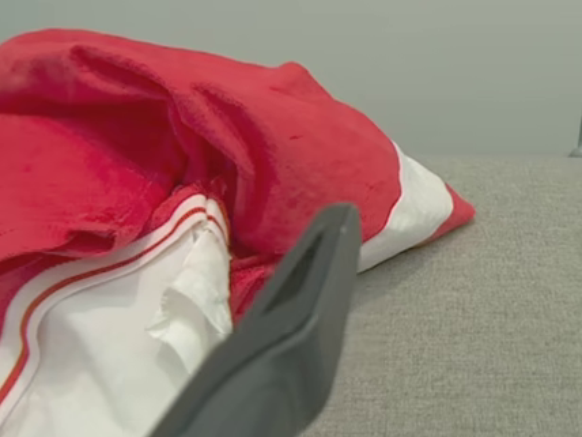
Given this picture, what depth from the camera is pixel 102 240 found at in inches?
10.38

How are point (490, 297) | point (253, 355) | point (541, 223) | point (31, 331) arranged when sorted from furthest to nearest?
point (541, 223) → point (490, 297) → point (31, 331) → point (253, 355)

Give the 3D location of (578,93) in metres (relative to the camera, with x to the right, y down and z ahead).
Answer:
(0.329, -0.146, 0.712)

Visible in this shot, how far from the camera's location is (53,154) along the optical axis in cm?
29.8

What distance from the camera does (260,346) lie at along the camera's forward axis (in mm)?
81

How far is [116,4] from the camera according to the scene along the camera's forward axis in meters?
0.775

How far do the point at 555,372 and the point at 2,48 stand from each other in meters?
0.280

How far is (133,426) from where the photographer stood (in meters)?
0.250

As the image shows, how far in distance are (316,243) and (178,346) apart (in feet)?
0.517

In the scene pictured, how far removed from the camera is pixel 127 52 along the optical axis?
0.281 metres

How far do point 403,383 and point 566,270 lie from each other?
4.56 inches

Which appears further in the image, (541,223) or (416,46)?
(416,46)

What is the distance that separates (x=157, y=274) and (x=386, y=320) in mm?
106

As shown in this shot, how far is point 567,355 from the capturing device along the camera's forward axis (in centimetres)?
27.9

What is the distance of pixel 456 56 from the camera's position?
2.369 feet

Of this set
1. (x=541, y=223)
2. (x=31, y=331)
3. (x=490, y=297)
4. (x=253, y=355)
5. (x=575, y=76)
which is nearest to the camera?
(x=253, y=355)

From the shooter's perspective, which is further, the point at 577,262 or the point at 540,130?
the point at 540,130

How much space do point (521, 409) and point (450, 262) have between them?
0.345 feet

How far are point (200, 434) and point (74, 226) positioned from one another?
19.8cm

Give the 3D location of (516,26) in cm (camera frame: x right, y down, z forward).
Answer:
(24.4, -21.3, 69.0)

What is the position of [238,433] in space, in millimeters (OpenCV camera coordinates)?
(-5, 22, 73)

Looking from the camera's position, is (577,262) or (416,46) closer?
(577,262)

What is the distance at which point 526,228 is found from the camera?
14.55 inches
